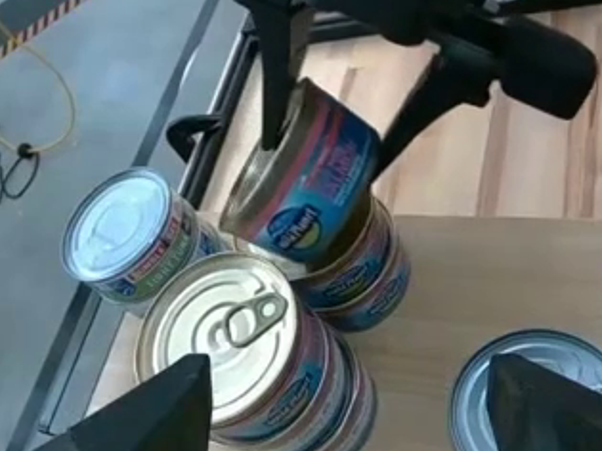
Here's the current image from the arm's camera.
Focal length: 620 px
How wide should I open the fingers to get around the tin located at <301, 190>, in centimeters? approximately 5.5 centimeters
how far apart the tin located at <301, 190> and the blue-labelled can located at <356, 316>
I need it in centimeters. approximately 11.4 centimeters
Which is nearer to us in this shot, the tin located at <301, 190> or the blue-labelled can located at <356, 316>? the tin
